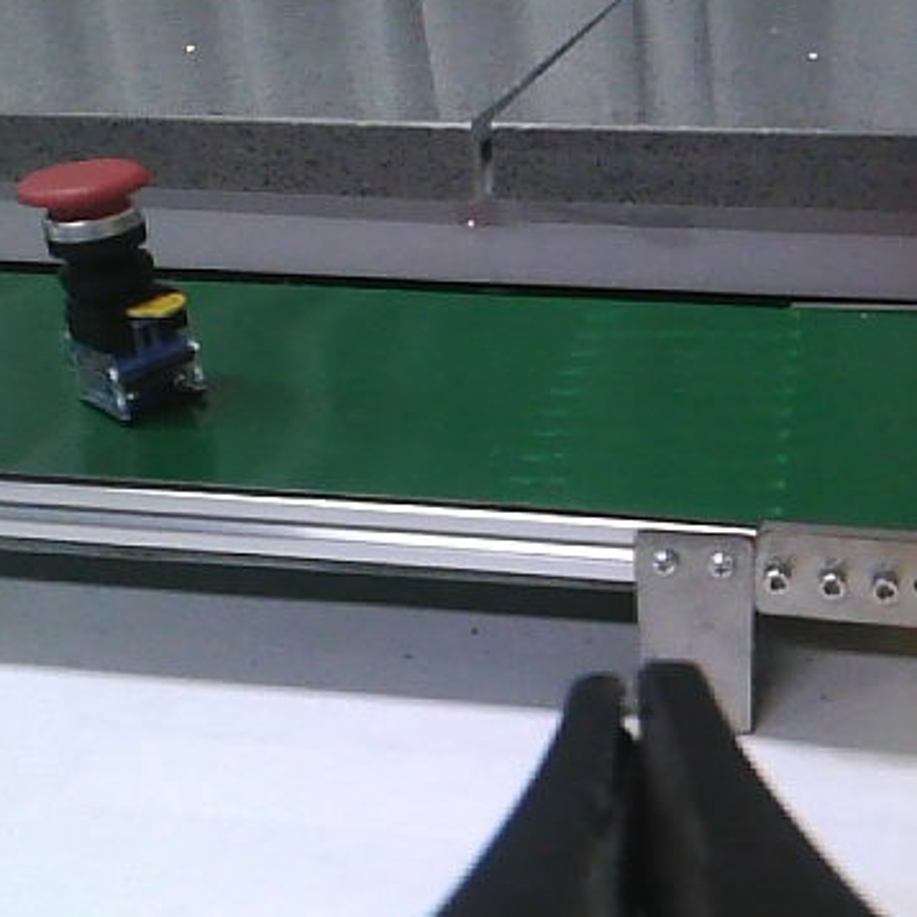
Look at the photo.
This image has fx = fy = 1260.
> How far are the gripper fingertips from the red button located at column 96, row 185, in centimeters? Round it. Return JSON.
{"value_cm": 32}
